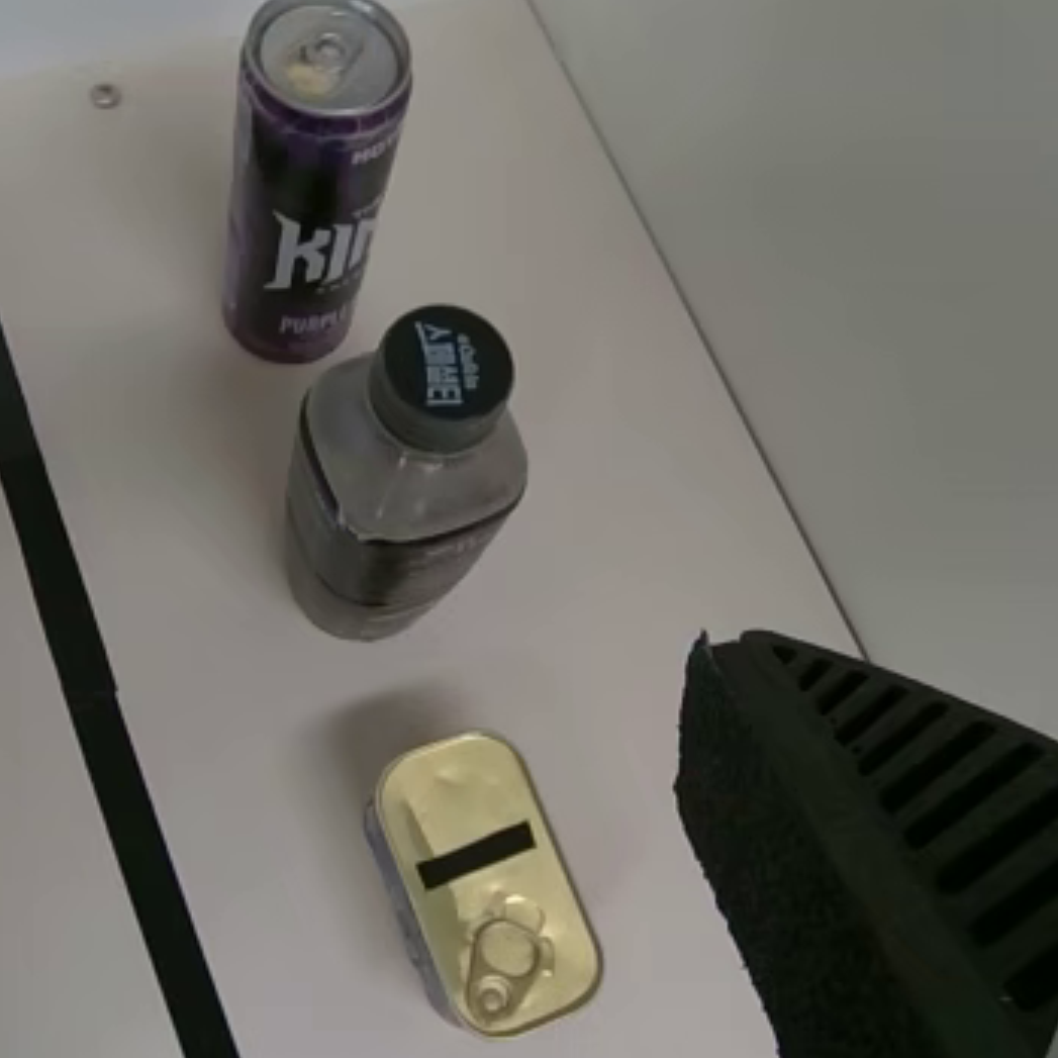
distance from the bottle located at <401, 510> to the SPAM tin located at <450, 792>: 110 mm
the SPAM tin located at <450, 792> width: 59 mm
camera range to the SPAM tin located at <450, 792>: 416 mm
the SPAM tin located at <450, 792> length estimate: 99 mm
